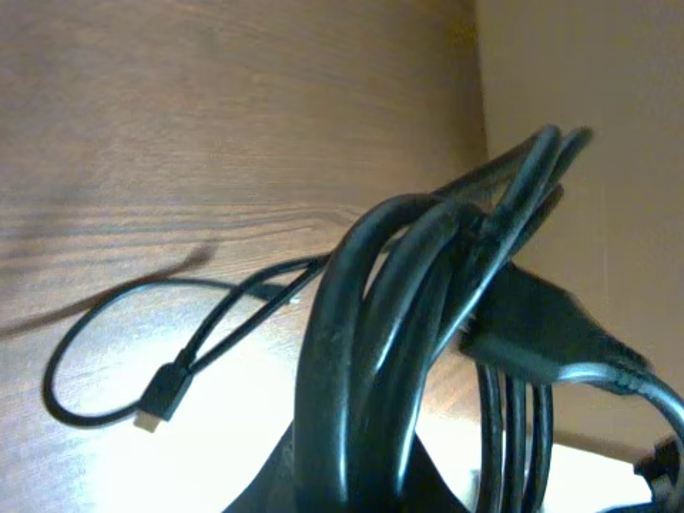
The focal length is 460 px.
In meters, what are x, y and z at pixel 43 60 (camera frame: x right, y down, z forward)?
(-0.178, -0.117, 0.282)

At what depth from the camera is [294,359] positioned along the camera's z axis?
0.434 metres

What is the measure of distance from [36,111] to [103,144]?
0.040 metres

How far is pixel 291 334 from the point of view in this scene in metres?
0.432

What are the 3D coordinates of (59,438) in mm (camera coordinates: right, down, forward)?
(-170, 109, 282)

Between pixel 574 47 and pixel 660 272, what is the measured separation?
37.1 cm

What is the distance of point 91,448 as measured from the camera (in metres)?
0.297

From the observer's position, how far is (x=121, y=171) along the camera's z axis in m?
0.315

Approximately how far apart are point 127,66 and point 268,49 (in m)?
0.140

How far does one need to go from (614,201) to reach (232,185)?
0.598 meters

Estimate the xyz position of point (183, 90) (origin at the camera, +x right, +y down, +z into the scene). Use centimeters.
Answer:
(-11.9, -12.5, 35.3)

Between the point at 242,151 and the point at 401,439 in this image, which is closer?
the point at 401,439

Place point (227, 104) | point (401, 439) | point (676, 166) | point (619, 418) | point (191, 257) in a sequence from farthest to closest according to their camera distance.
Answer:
point (619, 418) → point (676, 166) → point (227, 104) → point (191, 257) → point (401, 439)

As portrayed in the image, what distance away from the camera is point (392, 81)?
0.577m

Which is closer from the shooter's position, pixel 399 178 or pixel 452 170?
pixel 399 178

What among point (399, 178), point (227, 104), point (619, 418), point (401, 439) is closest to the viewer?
point (401, 439)

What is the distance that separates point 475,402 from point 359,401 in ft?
2.403

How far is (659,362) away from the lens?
0.677 m

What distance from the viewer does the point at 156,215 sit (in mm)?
334

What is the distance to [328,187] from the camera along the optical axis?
47.7 centimetres

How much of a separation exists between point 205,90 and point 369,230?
0.331 metres

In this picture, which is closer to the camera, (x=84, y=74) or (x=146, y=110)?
(x=84, y=74)

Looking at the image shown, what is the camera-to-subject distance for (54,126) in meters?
0.285
